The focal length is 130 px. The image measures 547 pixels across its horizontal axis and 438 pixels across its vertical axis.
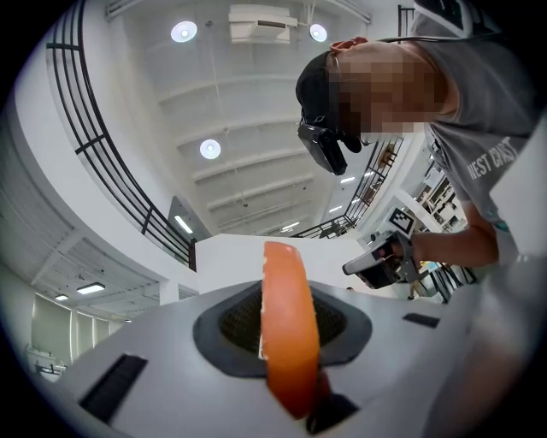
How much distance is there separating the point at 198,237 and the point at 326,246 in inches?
217.79

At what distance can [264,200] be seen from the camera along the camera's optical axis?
6.611 m

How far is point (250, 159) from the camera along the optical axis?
15.963ft

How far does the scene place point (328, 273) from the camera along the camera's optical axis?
2547 mm

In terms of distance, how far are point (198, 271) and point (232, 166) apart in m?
3.927

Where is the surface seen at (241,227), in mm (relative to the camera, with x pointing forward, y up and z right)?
(7321, -460, -1930)

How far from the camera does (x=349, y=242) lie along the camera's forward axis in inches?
116.90

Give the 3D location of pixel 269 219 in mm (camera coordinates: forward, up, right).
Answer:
(7824, -15, -316)

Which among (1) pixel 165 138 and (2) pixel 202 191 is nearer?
(1) pixel 165 138

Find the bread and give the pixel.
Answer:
[290,333]

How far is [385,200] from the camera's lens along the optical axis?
3.280 m

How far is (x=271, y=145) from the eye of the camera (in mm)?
4810

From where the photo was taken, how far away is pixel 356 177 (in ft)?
23.444

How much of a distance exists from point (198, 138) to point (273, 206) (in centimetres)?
485.2

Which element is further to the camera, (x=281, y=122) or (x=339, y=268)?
(x=281, y=122)

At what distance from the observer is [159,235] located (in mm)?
2008

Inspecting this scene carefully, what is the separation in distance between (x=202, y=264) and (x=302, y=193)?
6.243 meters

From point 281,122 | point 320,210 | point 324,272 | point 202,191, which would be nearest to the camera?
point 324,272
